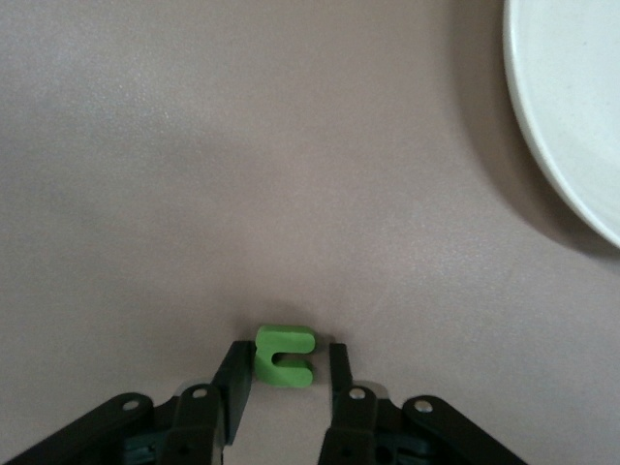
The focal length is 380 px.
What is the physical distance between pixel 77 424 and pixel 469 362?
0.474 ft

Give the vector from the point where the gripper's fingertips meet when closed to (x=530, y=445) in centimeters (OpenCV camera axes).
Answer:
(10.7, 3.1, 0.2)

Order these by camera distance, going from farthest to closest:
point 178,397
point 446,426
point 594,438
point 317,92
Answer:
point 594,438, point 317,92, point 178,397, point 446,426

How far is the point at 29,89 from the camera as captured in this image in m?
0.141

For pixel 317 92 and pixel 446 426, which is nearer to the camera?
pixel 446 426

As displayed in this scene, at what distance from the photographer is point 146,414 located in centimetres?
10.7

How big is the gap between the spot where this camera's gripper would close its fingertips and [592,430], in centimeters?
13.8

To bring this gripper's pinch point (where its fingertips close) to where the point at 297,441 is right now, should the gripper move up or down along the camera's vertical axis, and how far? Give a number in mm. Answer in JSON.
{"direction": "down", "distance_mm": 25}

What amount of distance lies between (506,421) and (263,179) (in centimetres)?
14.9

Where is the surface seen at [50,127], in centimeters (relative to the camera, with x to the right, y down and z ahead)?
(-10.0, -4.2, 14.2)

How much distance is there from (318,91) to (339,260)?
0.068 meters

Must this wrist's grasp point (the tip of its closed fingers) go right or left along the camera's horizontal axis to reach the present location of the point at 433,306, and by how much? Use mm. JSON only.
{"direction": "right", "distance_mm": 61}

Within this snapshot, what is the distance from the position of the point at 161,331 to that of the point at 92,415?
1.88 inches

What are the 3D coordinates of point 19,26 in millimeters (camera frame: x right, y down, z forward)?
(-109, -78, 139)

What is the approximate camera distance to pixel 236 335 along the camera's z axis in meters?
0.153

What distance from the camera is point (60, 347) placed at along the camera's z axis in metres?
0.149

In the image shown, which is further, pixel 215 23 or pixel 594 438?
pixel 594 438

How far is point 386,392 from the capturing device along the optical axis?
125 mm

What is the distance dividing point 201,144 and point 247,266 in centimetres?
5.1

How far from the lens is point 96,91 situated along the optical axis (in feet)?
0.468

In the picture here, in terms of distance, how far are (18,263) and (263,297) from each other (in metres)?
0.096

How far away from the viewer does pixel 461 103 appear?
0.500ft

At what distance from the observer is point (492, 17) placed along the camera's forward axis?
0.150m

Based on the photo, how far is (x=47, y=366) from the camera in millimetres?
149

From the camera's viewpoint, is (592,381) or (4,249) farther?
(592,381)

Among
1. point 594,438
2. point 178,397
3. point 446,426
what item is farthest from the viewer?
point 594,438

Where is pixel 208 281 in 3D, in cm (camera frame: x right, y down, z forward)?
(-4.2, 1.8, 15.1)
